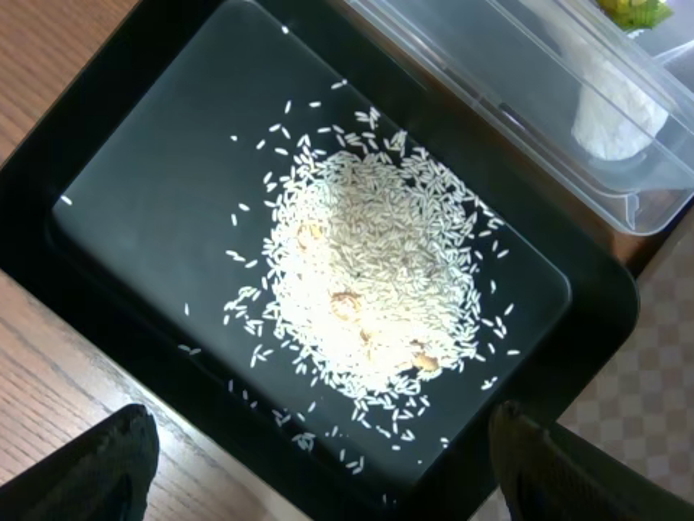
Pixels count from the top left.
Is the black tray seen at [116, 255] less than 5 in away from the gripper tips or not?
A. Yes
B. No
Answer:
B. No
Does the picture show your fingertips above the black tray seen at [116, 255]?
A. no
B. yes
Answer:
A. no
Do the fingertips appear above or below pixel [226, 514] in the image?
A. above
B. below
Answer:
A. above
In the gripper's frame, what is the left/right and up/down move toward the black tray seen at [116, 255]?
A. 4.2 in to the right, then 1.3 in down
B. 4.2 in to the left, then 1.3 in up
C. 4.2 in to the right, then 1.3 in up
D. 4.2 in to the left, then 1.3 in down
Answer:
D. 4.2 in to the left, then 1.3 in down
